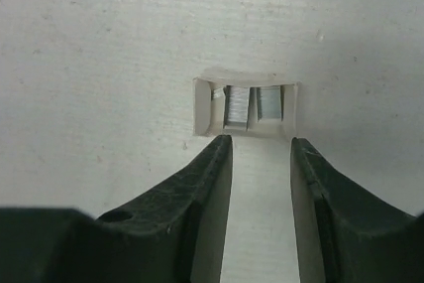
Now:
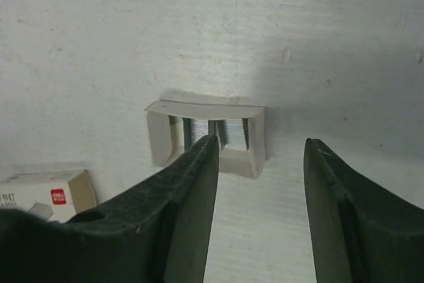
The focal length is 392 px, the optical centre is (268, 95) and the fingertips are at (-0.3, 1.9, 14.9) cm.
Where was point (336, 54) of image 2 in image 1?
[361, 35]
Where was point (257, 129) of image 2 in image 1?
[293, 99]
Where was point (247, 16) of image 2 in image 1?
[289, 2]
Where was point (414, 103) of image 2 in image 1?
out of view
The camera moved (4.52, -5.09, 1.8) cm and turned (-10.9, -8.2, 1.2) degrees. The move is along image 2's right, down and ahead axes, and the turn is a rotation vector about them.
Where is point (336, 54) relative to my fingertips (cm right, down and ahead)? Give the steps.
In image 1: (361, 35)
Lens distortion: small
Without the rotation = (361, 35) rotated by (10.9, 8.2, -1.2) degrees = (427, -52)
Disparity in y = -52 − 54 = -106 px
Pixels from centre = -52 − 95 = -147 px
Depth = (focal length × move down − pixels from centre × move ahead) ÷ disparity = (392 × (-5.09) − (-147) × 1.8) ÷ (-106) = (-1995.28 − (-264.6)) ÷ (-106) = -1730.68 ÷ (-106) = 16.3 cm
Right of the camera = (x − centre x) × depth ÷ focal length = (336 − 268) × 16.3 ÷ 392 = 2.8 cm
Down from the camera = (y − centre y) × depth ÷ focal length = (54 − 95) × 16.3 ÷ 392 = -1.7 cm
Offset = (right, down, depth) − fingertips = (2.8, -1.7, 16.3) − (-0.3, 1.9, 14.9) = (3.1, -3.6, 1.4) cm
Between the fingers? no
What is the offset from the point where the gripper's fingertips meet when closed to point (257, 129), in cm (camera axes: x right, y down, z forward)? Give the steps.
In image 1: (293, 99)
Lens distortion: small
Without the rotation = (293, 99) rotated by (10.9, 8.2, -1.2) degrees = (351, 22)
Disparity in y = 22 − 129 = -107 px
Pixels from centre = 22 − 95 = -73 px
Depth = (focal length × move down − pixels from centre × move ahead) ÷ disparity = (392 × (-5.09) − (-73) × 1.8) ÷ (-107) = (-1995.28 − (-131.4)) ÷ (-107) = -1863.88 ÷ (-107) = 17.4 cm
Right of the camera = (x − centre x) × depth ÷ focal length = (257 − 268) × 17.4 ÷ 392 = -0.5 cm
Down from the camera = (y − centre y) × depth ÷ focal length = (129 − 95) × 17.4 ÷ 392 = 1.5 cm
Offset = (right, down, depth) − fingertips = (-0.5, 1.5, 17.4) − (-0.3, 1.9, 14.9) = (-0.2, -0.4, 2.5) cm
Between the fingers? no
